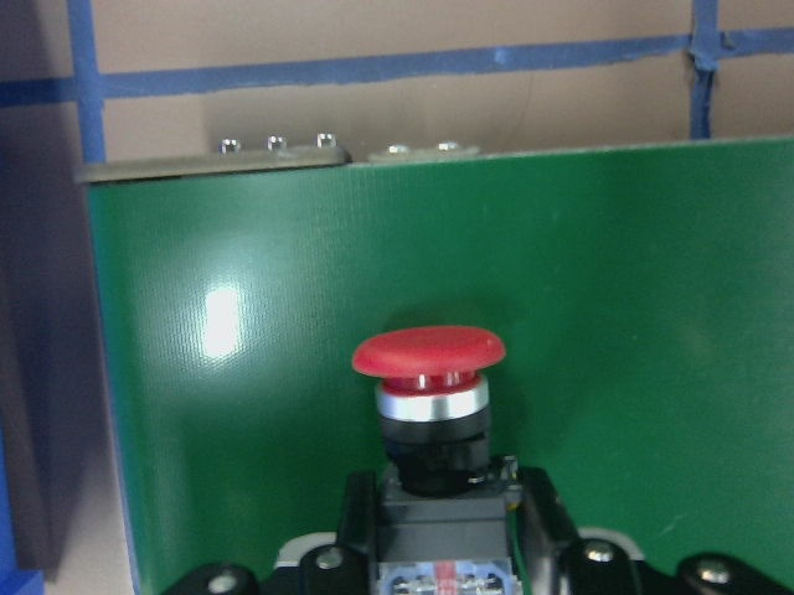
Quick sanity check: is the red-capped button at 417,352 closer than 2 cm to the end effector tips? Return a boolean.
False
